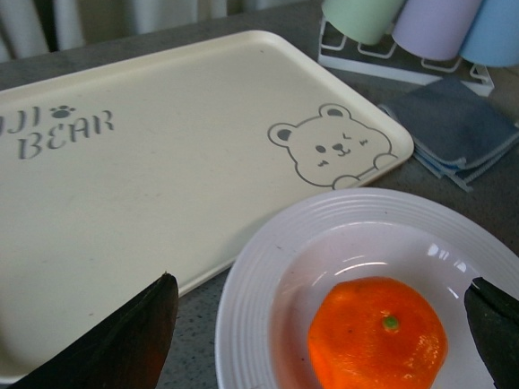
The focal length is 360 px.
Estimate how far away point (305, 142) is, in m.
0.346
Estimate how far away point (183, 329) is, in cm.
22.4
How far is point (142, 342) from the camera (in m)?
0.081
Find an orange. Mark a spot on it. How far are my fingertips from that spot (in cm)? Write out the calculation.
Where the fingertips would meet: pixel (317, 287), depth ≈ 10.2 cm
Orange: pixel (377, 341), depth ≈ 17.4 cm
Forward = object depth - fingertip depth = 17.4 - 10.2 = 7.2 cm
Right of the fingertips ≈ 3.6 cm
Down from the fingertips ≈ 4.2 cm
Straight-line distance = √(forward² + right² + down²) = √(7.2² + 3.6² + 4.2²) = 9.1 cm
